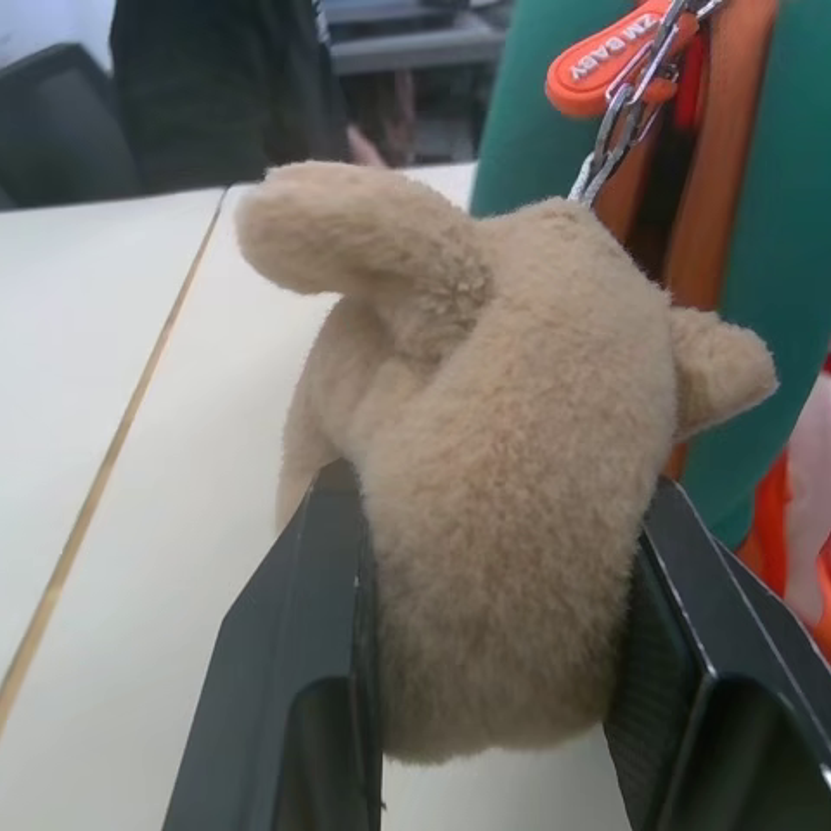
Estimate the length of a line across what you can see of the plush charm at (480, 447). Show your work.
Actual span ~ 7.1 cm
Edges: (280, 474), (740, 413)
Apparent span = sqrt((740 - 280)**2 + (474 - 413)**2) = 464 px
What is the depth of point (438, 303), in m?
0.08
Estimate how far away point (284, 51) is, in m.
0.87
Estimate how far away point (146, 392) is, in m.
0.45
